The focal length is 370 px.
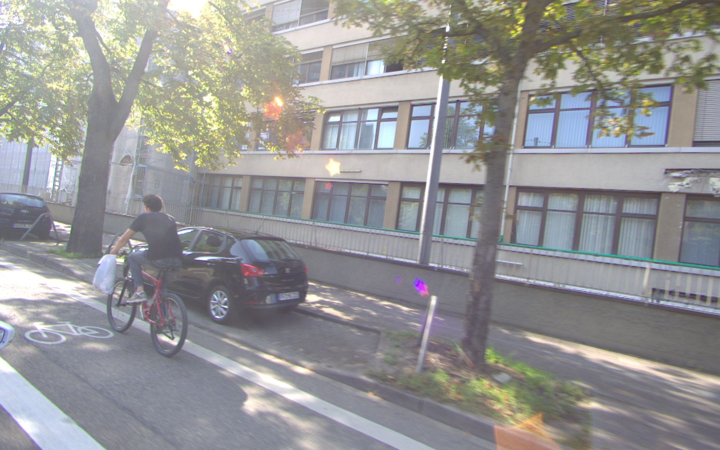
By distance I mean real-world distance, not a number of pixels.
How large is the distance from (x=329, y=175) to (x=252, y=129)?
12.6m

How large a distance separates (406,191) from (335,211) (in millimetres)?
4766

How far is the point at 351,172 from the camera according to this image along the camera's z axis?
21274 millimetres

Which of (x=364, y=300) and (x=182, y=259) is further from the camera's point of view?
(x=364, y=300)

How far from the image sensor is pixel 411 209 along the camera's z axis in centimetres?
1977

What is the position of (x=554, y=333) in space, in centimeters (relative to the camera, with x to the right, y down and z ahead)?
(388, 190, 747)

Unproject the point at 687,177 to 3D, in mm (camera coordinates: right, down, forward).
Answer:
(11868, -2001, 13480)

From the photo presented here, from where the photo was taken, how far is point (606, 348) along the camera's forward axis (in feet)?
22.9

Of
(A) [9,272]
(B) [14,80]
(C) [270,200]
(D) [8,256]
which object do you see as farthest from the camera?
(C) [270,200]

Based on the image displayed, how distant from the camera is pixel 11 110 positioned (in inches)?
714

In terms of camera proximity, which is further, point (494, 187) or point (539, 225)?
point (539, 225)

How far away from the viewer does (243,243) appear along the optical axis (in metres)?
5.94

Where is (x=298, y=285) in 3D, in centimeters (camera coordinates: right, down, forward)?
(-106, 82, 626)

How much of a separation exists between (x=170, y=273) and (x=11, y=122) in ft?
76.5

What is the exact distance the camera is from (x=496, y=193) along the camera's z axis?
4409 millimetres

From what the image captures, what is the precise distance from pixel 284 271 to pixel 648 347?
6625 mm

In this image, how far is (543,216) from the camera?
16.1 meters

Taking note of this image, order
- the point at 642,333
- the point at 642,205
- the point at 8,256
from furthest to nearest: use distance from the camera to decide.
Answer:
the point at 642,205 → the point at 8,256 → the point at 642,333

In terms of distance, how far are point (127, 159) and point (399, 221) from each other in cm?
2226

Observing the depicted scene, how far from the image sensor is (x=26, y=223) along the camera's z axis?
40.3 feet

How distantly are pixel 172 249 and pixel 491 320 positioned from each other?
6524mm

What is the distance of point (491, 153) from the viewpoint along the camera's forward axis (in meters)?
4.41
